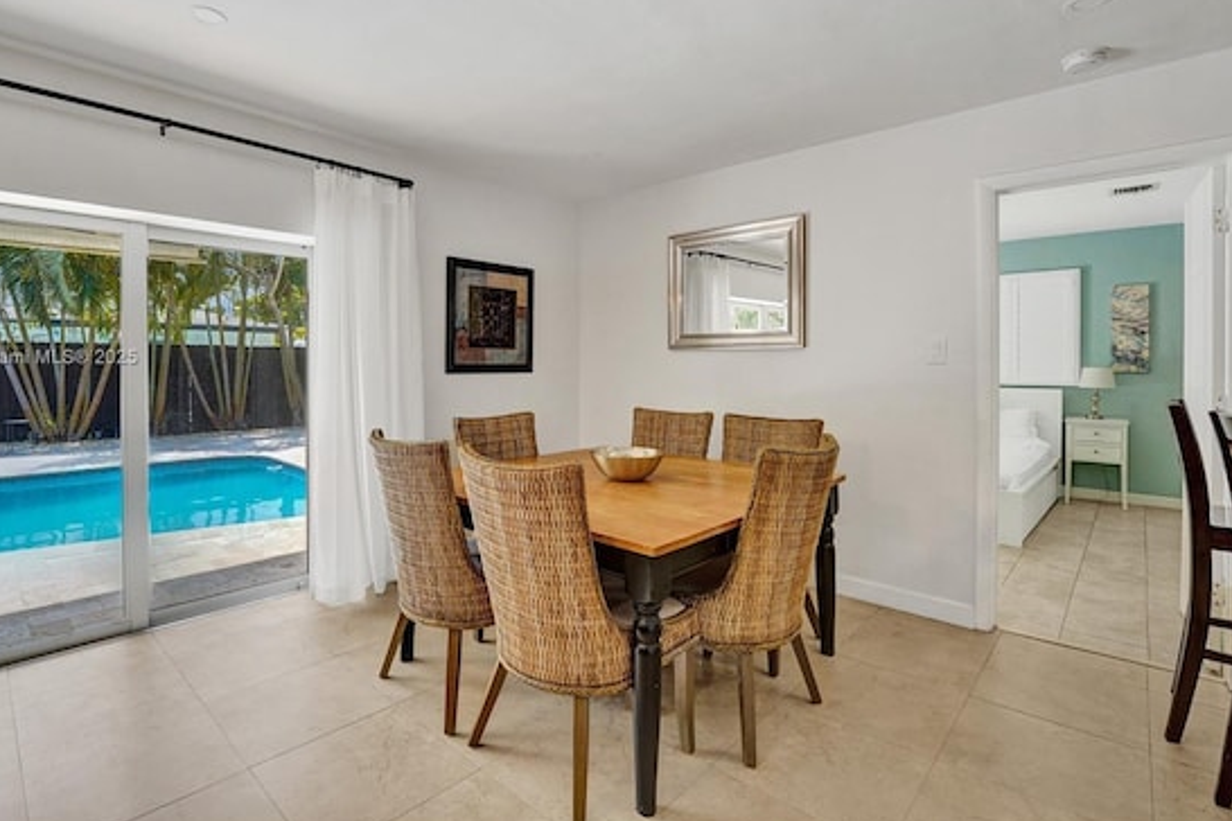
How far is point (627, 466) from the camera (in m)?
2.482
